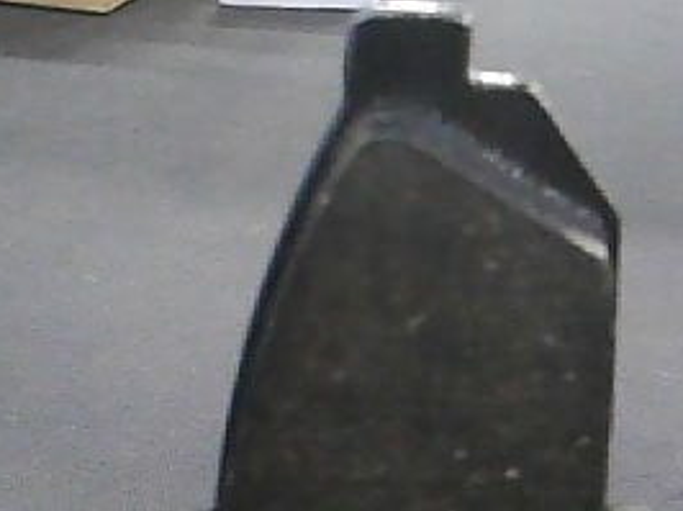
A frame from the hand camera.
closer to camera: the spot at pixel [109, 34] or the spot at pixel [340, 437]?
1) the spot at pixel [340, 437]
2) the spot at pixel [109, 34]
1

I'm wondering how far the spot at pixel [340, 437] is from the spot at pixel [484, 80].
1) 36 millimetres
2) 26 millimetres
3) 51 millimetres
4) 71 millimetres
1

Report the point-to-point distance between the spot at pixel [353, 455] and the spot at pixel [109, 34].
1) 491 millimetres
2) 978 millimetres
2

Which one is less deep in the scene, the spot at pixel [134, 199] or the spot at pixel [484, 80]?
1) the spot at pixel [134, 199]
2) the spot at pixel [484, 80]
2

How far back from the lens is the spot at pixel [517, 371]?
1) 70 millimetres
2) 117 millimetres
2

